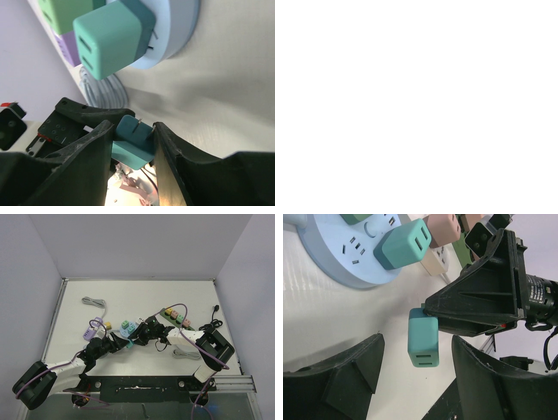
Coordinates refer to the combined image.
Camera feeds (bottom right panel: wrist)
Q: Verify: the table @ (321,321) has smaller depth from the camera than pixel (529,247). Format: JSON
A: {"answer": true}
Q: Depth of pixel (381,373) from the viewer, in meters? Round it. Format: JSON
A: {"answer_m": 0.21}
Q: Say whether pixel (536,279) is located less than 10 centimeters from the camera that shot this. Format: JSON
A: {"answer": false}
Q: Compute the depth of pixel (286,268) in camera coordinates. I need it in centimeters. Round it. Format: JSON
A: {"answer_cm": 13}
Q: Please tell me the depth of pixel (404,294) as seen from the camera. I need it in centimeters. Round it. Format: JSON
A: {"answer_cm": 25}
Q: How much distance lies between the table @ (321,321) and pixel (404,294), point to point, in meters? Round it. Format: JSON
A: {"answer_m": 0.12}
